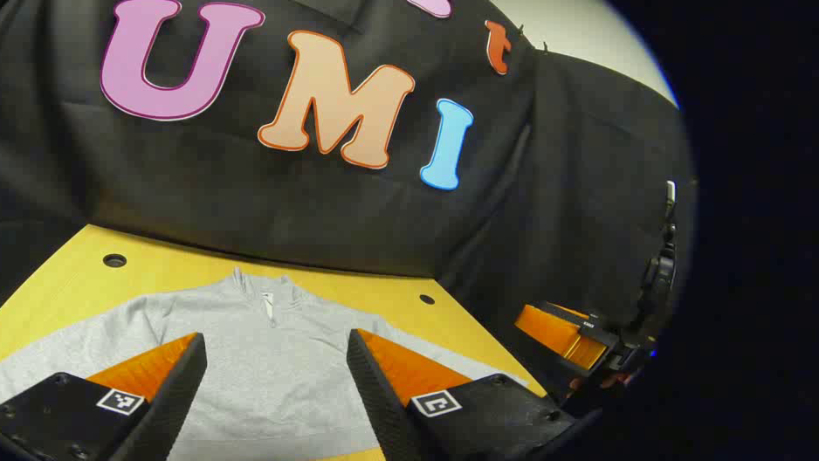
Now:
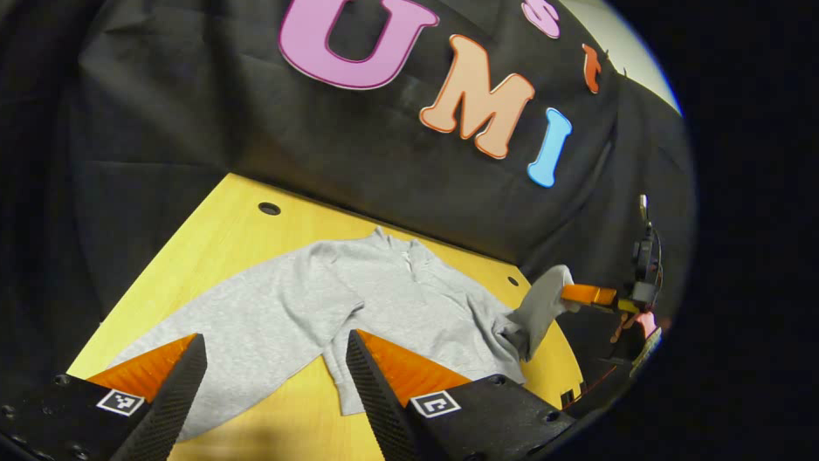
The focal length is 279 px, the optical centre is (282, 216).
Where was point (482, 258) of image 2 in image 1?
[385, 279]
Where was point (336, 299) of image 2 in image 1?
hidden
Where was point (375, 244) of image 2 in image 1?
[221, 291]
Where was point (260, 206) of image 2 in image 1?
[106, 259]
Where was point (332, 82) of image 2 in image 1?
[150, 116]
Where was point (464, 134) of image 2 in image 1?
[324, 148]
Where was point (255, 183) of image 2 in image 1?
[110, 233]
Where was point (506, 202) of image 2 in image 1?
[400, 214]
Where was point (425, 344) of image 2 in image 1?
[270, 404]
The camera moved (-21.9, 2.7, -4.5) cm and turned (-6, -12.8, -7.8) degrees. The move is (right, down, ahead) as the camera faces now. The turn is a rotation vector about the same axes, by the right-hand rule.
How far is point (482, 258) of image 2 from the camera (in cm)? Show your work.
Same point in image 1: (385, 279)
Lens distortion: too large to triangulate
Depth by eye ~ 73.4 cm
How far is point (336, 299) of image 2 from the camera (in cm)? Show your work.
Same point in image 1: hidden, so can't triangulate
Depth by eye ~ 39.5 cm
